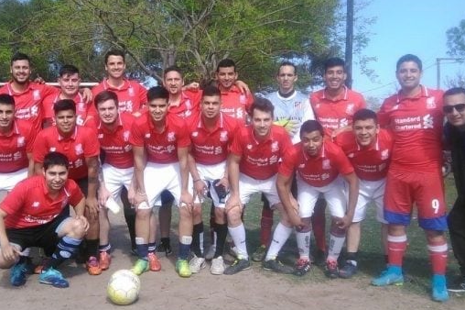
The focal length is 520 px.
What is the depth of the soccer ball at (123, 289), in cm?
443.0
